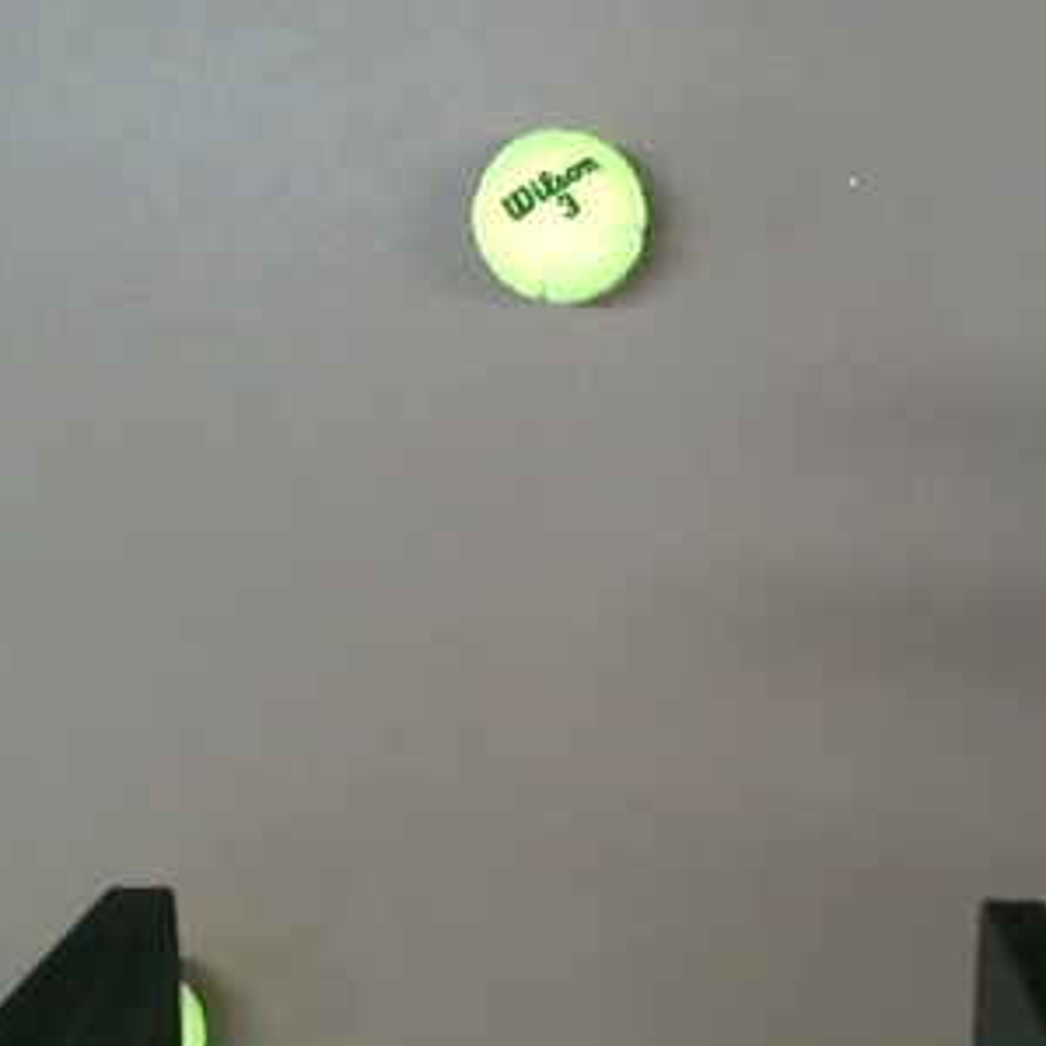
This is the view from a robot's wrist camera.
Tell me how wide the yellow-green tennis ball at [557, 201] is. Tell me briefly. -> The yellow-green tennis ball at [557, 201] is approximately 6.7 centimetres in width.
